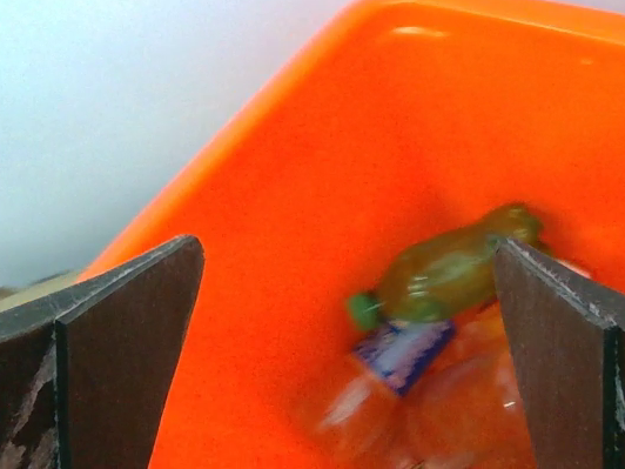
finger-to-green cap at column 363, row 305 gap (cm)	26
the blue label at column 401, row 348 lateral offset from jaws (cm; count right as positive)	3
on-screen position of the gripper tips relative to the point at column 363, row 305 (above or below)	above
